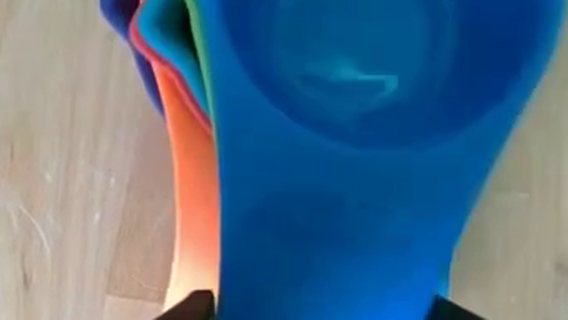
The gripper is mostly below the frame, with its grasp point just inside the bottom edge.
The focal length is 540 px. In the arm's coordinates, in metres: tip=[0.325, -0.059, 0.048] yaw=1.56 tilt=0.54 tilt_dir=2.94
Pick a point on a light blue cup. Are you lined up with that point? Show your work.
Light blue cup: at (360, 30)
Going straight down, the gripper lands at: (306, 309)
Gap right in the picture ≈ 0.008 m
Gap up in the picture ≈ 0.053 m
Picture right, in the arm's axes = (cos(yaw), sin(yaw)) = (cos(1.56), sin(1.56)) = (0.011, 1.000)
Picture up, in the arm's axes = (-sin(yaw), cos(yaw)) = (-1.000, 0.011)
Move = gap right × picture right + gap up × picture up = 0.008 × (0.011, 1.000) + 0.053 × (-1.000, 0.011) = (-0.053, 0.009) m
Goal = tip + move = (0.325, -0.059) + (-0.053, 0.009) = (0.272, -0.050) m
Length of the move = √((-0.053)² + 0.009²) = 0.054 m
Lined up (within 0.02 m)? 0.054 ≥ 0.02, so no
